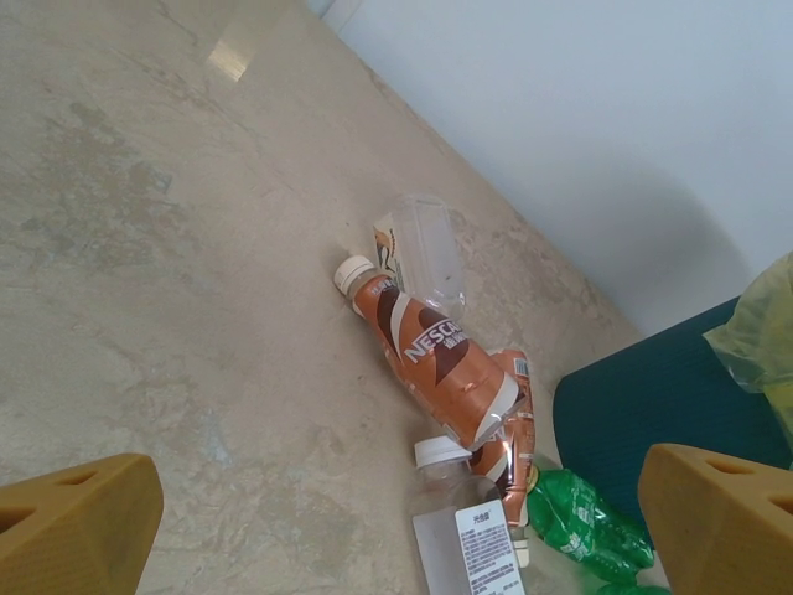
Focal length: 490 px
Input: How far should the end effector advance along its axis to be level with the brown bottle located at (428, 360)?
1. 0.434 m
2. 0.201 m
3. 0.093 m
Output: 2.
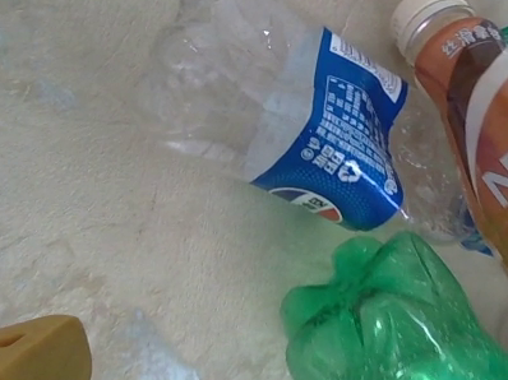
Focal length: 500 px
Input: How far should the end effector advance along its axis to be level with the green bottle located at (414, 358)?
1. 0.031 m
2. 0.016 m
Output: 1.
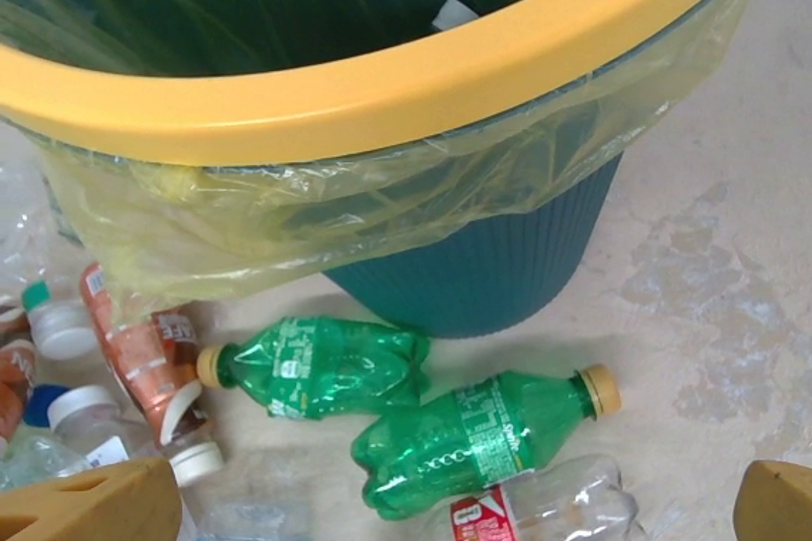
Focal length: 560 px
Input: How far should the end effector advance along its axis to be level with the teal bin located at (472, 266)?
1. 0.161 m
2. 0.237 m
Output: 1.
